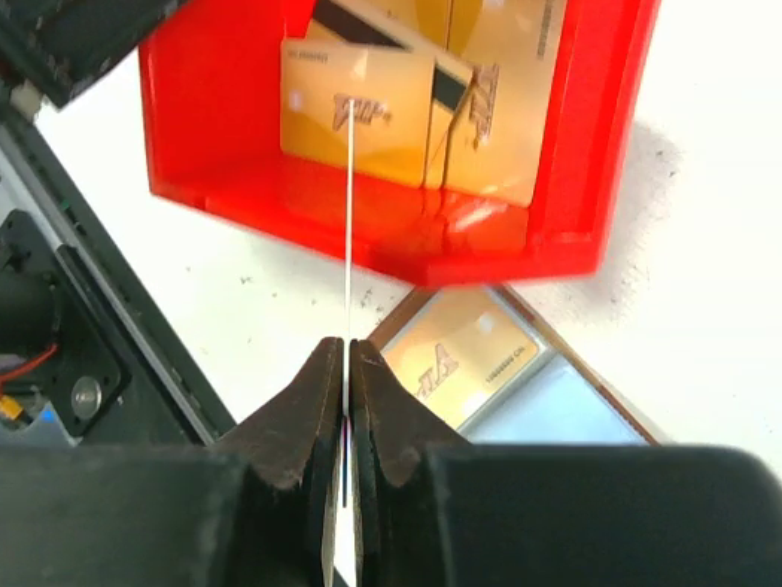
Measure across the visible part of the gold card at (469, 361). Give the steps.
True size ≈ 5.7 cm
Edges: (419, 311), (498, 390)
Size in the image = √((498 - 419)² + (390 - 311)²) = 112 px
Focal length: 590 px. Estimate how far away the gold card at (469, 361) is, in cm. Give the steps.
Distance = focal length × true size / size in the image = 590 × 5.7 / 112 = 30.0 cm
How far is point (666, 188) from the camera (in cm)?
27.3
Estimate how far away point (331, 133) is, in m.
0.267
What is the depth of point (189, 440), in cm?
38.2
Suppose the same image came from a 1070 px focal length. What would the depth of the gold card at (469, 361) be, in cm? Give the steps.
Distance = focal length × true size / size in the image = 1070 × 5.7 / 112 = 54.5 cm
